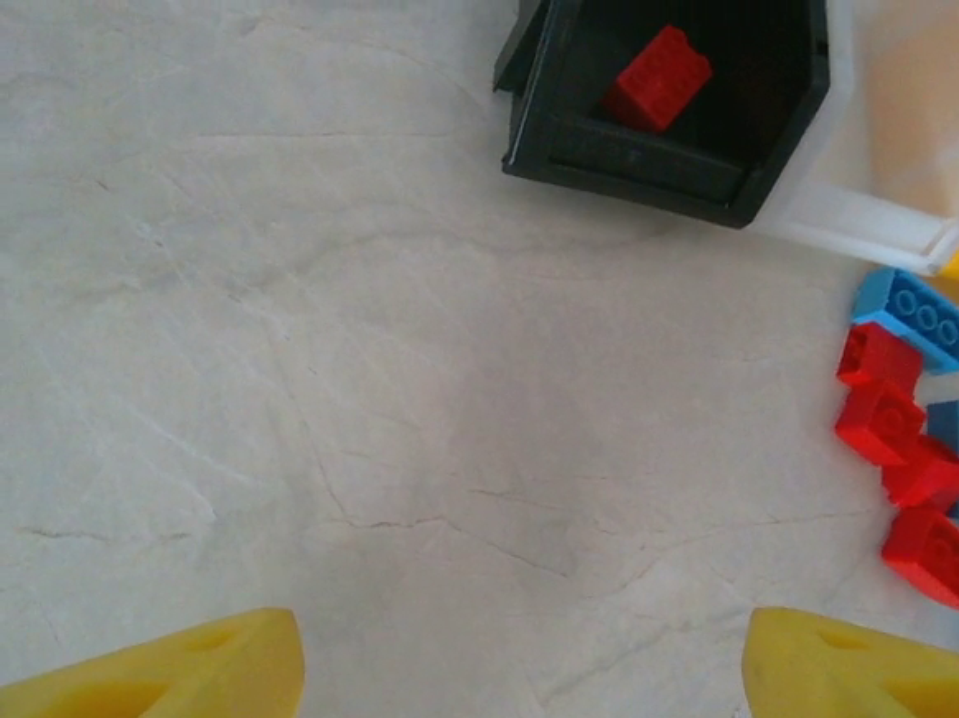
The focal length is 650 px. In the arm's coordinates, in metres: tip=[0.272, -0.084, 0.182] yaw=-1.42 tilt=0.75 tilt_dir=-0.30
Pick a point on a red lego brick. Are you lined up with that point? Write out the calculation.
Red lego brick: pixel (656, 86)
Where the gripper would land if lowered vertically: (356, 575)
Gap right in the picture ≈ 0.122 m
Gap up in the picture ≈ 0.219 m
Picture right, in the arm's axes = (cos(yaw), sin(yaw)) = (cos(-1.42), sin(-1.42)) = (0.150, -0.989)
Picture up, in the arm's axes = (-sin(yaw), cos(yaw)) = (0.989, 0.150)
Move = gap right × picture right + gap up × picture up = 0.122 × (0.150, -0.989) + 0.219 × (0.989, 0.150) = (0.235, -0.088) m
Goal = tip + move = (0.272, -0.084) + (0.235, -0.088) = (0.507, -0.172) m
Length of the move = √(0.235² + (-0.088)²) = 0.251 m
Lined up (within 0.02 m)? 0.251 ≥ 0.02, so no
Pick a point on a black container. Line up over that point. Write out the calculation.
Black container: pixel (715, 165)
Where the gripper would land if lowered vertically: (356, 575)
Gap right in the picture ≈ 0.137 m
Gap up in the picture ≈ 0.170 m
Picture right, in the arm's axes = (cos(yaw), sin(yaw)) = (cos(-1.42), sin(-1.42)) = (0.150, -0.989)
Picture up, in the arm's axes = (-sin(yaw), cos(yaw)) = (0.989, 0.150)
Move = gap right × picture right + gap up × picture up = 0.137 × (0.150, -0.989) + 0.170 × (0.989, 0.150) = (0.189, -0.110) m
Goal = tip + move = (0.272, -0.084) + (0.189, -0.110) = (0.461, -0.194) m
Length of the move = √(0.189² + (-0.110)²) = 0.219 m
Lined up to begin with (within 0.02 m)? 0.219 ≥ 0.02, so no
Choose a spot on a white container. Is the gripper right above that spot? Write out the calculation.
White container: pixel (887, 173)
Where the gripper would land if lowered vertically: (356, 575)
Gap right in the picture ≈ 0.288 m
Gap up in the picture ≈ 0.218 m
Picture right, in the arm's axes = (cos(yaw), sin(yaw)) = (cos(-1.42), sin(-1.42)) = (0.150, -0.989)
Picture up, in the arm's axes = (-sin(yaw), cos(yaw)) = (0.989, 0.150)
Move = gap right × picture right + gap up × picture up = 0.288 × (0.150, -0.989) + 0.218 × (0.989, 0.150) = (0.259, -0.252) m
Goal = tip + move = (0.272, -0.084) + (0.259, -0.252) = (0.531, -0.336) m
Length of the move = √(0.259² + (-0.252)²) = 0.361 m
Lined up (within 0.02 m)? 0.361 ≥ 0.02, so no
